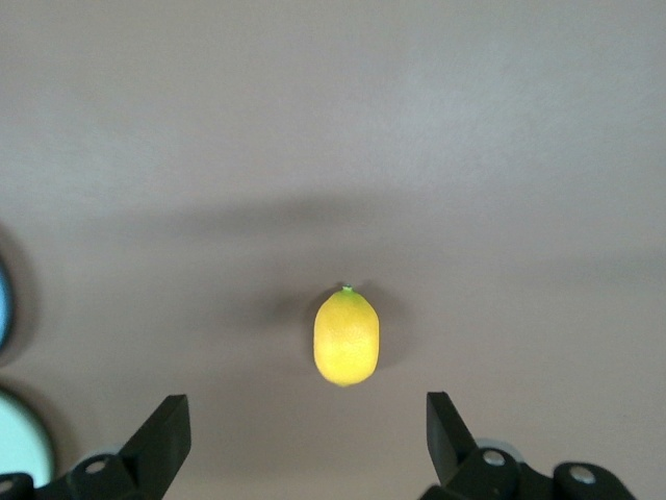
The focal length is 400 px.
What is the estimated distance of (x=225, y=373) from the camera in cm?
42.6

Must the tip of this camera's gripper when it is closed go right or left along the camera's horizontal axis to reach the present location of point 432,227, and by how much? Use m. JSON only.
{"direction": "right", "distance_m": 0.100}

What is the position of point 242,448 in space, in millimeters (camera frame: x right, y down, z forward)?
(-103, 218, 444)

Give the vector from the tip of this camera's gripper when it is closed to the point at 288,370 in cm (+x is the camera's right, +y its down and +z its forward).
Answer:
(-3.8, 6.3, 25.4)

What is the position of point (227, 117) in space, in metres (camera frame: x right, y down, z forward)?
(-0.099, -0.123, 0.368)

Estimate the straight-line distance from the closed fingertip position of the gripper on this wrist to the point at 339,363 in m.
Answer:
0.189

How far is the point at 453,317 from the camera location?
1.270ft

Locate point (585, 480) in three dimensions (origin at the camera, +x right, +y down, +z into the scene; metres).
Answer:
(0.058, 0.053, 0.093)

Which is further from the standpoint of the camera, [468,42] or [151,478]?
[468,42]

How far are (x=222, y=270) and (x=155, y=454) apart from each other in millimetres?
291

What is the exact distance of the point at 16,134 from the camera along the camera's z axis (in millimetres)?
392

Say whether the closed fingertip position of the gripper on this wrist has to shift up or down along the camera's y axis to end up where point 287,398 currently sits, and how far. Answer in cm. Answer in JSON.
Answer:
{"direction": "down", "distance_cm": 9.5}

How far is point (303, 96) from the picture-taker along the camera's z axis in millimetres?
357

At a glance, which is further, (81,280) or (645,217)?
(81,280)

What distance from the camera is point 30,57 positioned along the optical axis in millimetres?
375

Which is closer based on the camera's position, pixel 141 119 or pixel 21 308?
pixel 141 119

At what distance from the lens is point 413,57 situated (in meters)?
0.341

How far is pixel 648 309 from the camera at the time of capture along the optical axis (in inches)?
14.41

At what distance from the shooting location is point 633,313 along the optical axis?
368 mm

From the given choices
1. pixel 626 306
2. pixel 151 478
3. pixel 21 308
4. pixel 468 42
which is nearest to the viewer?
pixel 151 478

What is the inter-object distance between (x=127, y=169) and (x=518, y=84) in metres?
0.365

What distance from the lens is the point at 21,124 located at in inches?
15.33

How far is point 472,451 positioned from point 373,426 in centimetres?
33.6

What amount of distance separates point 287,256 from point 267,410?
173 millimetres

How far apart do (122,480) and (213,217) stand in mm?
313

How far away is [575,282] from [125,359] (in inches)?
18.26

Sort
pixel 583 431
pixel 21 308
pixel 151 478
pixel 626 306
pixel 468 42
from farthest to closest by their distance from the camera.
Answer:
pixel 21 308 → pixel 583 431 → pixel 626 306 → pixel 468 42 → pixel 151 478
